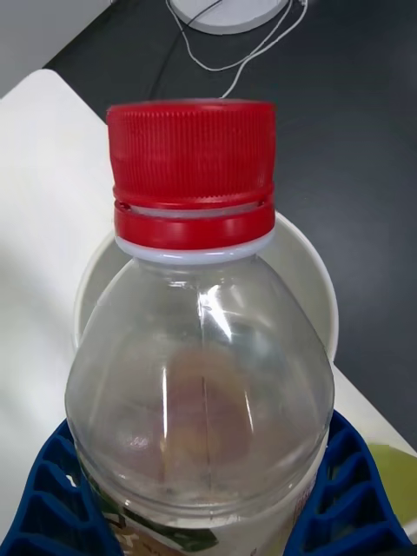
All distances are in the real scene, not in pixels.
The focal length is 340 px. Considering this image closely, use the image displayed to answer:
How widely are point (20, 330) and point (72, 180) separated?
0.260 metres

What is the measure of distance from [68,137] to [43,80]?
0.137 m

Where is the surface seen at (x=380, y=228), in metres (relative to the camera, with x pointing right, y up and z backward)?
(0.625, 0.189, -1.214)

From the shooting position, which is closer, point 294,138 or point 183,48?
point 294,138

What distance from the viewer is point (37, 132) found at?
0.598m

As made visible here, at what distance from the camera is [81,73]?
1.568 meters

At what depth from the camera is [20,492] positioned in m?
0.487

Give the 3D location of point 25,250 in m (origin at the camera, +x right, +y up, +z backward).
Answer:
(-0.296, 0.050, -0.560)

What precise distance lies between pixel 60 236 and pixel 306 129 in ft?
3.694

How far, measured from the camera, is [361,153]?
4.186 feet

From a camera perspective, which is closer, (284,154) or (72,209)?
(72,209)

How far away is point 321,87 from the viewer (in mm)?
1350

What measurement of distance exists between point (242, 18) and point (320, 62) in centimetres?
38.1

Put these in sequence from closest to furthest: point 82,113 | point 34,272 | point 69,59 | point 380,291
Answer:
point 34,272, point 82,113, point 380,291, point 69,59

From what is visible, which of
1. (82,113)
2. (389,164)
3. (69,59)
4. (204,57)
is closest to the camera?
(82,113)

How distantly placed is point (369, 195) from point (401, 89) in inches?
17.87

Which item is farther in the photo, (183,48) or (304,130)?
(183,48)

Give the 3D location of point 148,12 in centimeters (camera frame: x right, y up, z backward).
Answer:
(-26.5, 125.0, -157.0)

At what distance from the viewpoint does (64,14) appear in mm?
1515

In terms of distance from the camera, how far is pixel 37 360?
52.3 centimetres

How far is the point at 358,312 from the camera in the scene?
3.825 ft

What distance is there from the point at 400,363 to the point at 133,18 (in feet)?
6.066

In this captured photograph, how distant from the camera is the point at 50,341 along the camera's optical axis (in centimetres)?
52.6
